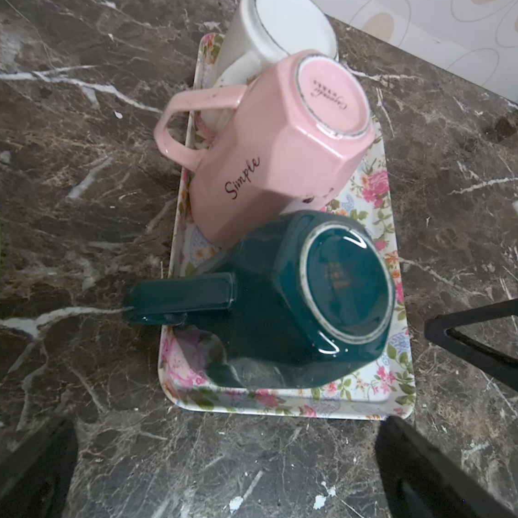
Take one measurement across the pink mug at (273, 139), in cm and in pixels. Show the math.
True span ≈ 10.9 cm
Edges: (193, 174), (366, 99)
Apparent span = √((366 − 193)² + (174 − 99)²) = 189 px
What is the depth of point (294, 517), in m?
0.200
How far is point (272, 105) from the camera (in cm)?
14.8
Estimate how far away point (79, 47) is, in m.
0.240
